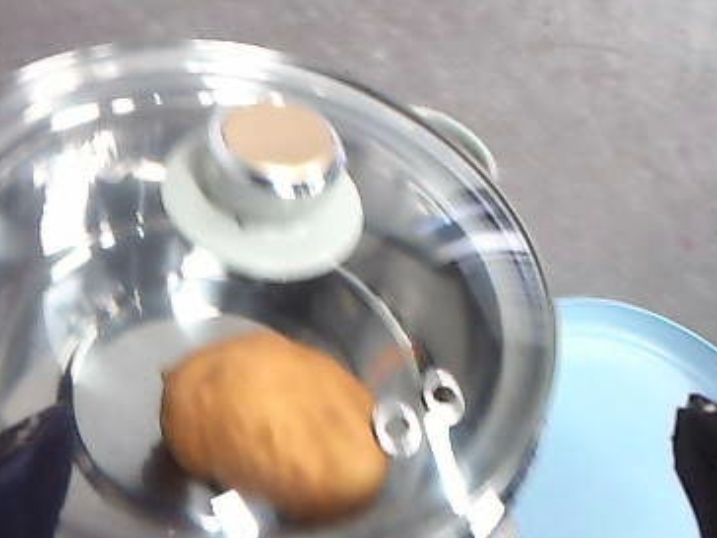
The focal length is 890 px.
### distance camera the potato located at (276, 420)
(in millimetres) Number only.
327

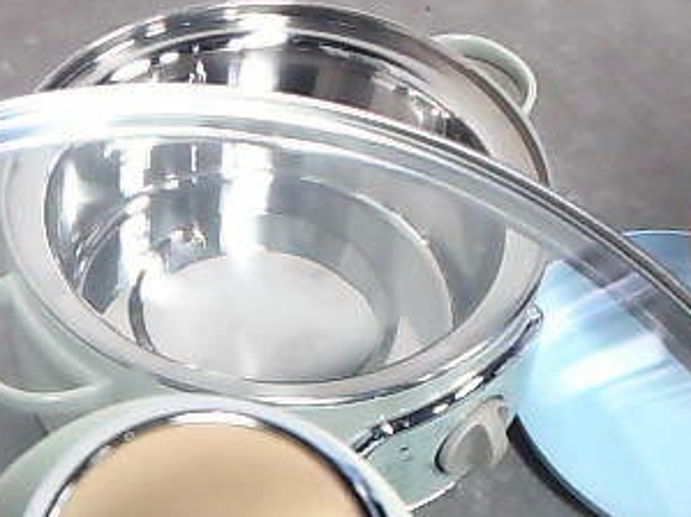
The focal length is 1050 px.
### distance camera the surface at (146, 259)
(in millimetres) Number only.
457

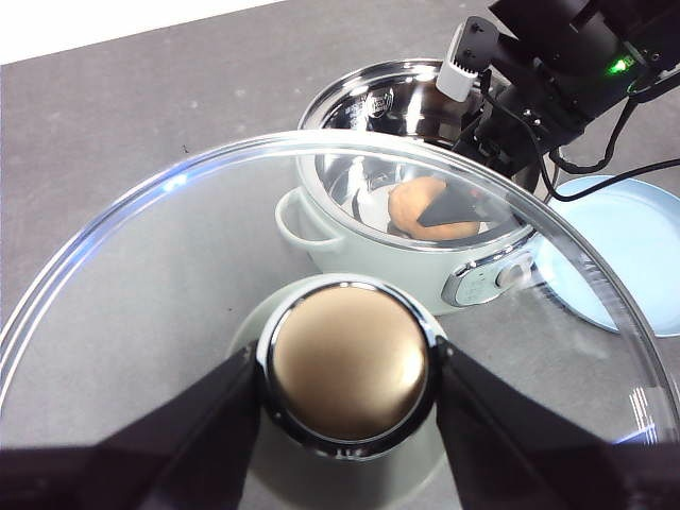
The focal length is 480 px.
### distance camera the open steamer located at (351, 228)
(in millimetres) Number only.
389

